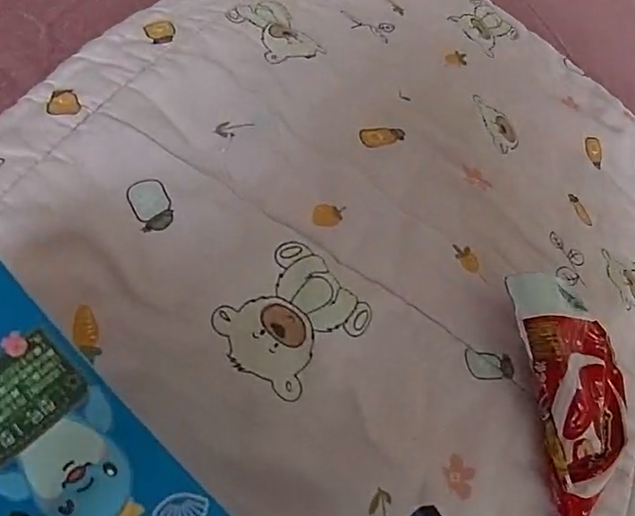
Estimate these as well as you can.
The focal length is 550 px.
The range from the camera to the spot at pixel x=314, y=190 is 23.8 centimeters.
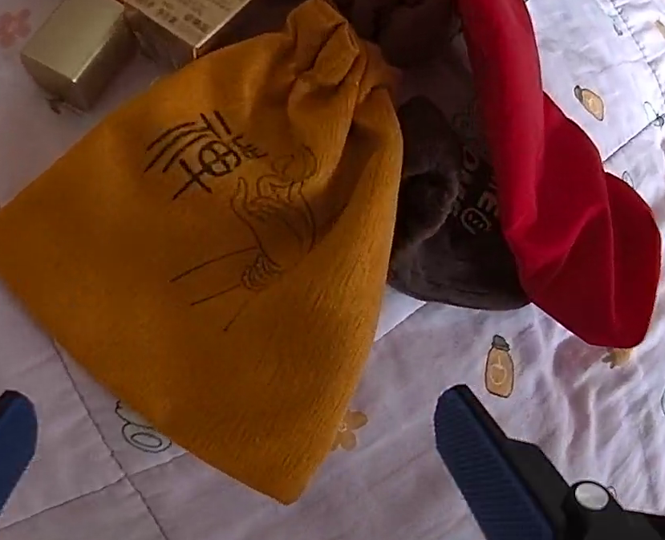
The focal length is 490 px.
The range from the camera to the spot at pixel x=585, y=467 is 18.4 centimeters.
